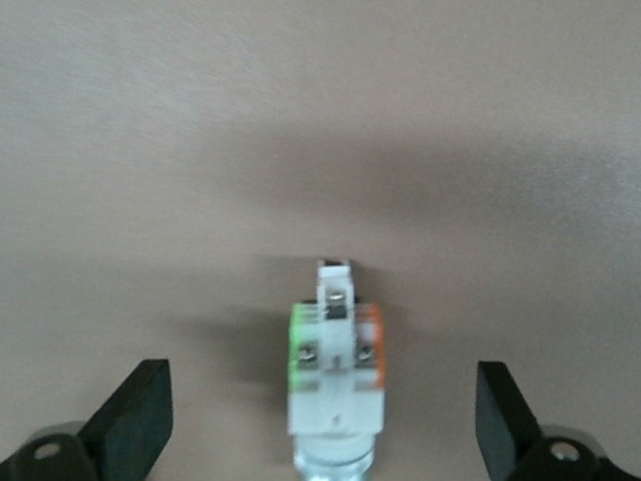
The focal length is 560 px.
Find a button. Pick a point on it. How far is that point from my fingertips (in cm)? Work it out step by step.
Where the fingertips would meet: pixel (323, 396), depth ~ 16.4 cm
Button: pixel (335, 388), depth ~ 18.0 cm
Ahead = object depth - fingertip depth = 18.0 - 16.4 = 1.6 cm
Right of the fingertips ~ 0.3 cm
Down from the fingertips ~ 0.3 cm
Total distance = sqrt(ahead**2 + right**2 + down**2) = sqrt(1.6**2 + 0.3**2 + 0.3**2) = 1.7 cm
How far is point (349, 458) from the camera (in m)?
0.187
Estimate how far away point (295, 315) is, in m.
0.196
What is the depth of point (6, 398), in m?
0.207
